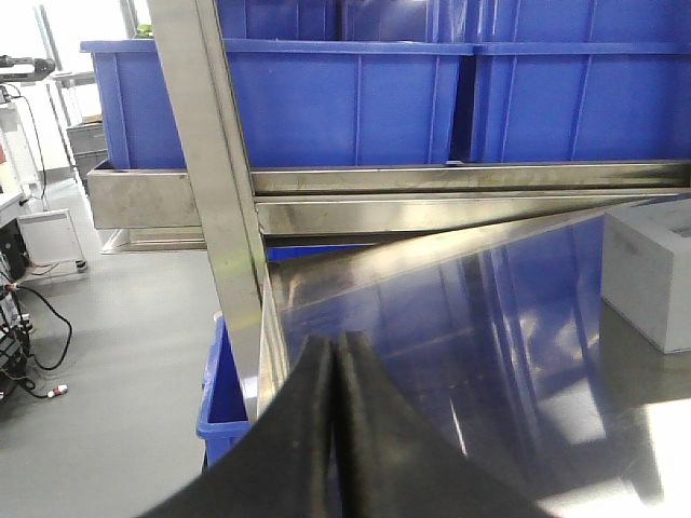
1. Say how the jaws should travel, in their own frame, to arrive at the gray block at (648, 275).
0.232 m to the right, 0.099 m down, 0.248 m forward
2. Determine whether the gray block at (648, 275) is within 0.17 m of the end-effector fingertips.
No
